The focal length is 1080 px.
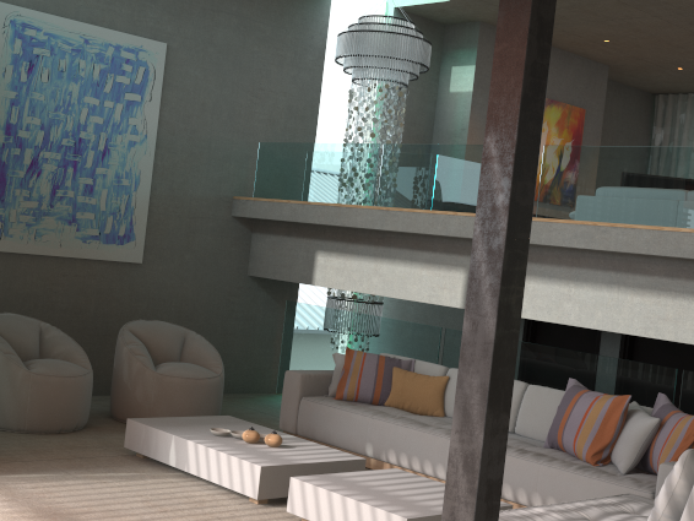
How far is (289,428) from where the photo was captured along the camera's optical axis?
8.50 metres

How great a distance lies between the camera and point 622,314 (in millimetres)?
7906

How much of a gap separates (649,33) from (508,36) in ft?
30.9

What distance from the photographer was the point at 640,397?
328 inches

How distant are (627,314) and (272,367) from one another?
441cm

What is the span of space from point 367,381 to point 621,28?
18.7 ft

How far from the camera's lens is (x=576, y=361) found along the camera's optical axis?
8731mm

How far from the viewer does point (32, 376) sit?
7693 millimetres

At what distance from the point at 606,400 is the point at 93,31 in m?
5.36

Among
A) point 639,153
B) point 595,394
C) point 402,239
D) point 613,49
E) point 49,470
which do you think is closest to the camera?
point 49,470

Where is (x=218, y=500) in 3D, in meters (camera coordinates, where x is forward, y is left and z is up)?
(6.49, 0.77, -1.44)

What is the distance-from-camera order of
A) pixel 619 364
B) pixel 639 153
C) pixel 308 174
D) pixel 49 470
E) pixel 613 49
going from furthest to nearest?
pixel 613 49 → pixel 308 174 → pixel 619 364 → pixel 639 153 → pixel 49 470

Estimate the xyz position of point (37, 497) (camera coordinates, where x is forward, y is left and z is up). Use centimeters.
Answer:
(605, 174, -133)

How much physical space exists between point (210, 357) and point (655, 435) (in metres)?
3.75

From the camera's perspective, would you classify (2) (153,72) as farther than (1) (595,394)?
Yes

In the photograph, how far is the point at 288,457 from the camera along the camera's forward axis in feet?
22.2

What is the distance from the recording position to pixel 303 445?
23.8 ft

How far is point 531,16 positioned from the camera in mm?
3246

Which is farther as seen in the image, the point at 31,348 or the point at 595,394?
the point at 31,348

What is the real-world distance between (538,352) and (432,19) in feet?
16.2

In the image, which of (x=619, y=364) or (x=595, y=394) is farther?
(x=619, y=364)

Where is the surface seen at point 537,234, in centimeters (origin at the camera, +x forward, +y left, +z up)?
(810, -140, 19)

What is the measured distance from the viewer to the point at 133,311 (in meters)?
9.95
